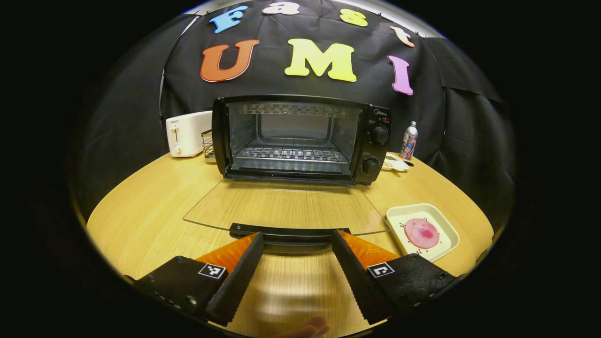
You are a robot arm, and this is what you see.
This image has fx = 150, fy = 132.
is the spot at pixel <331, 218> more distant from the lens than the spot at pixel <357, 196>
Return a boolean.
False
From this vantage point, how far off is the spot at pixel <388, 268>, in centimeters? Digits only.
6.1
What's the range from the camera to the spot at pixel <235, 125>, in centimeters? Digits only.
27.8
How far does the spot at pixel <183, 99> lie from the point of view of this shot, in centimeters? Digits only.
50.2
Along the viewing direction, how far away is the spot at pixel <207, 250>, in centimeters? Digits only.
13.9
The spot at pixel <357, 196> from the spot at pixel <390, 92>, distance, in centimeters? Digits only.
68.1
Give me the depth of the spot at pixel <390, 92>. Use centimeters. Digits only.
55.6
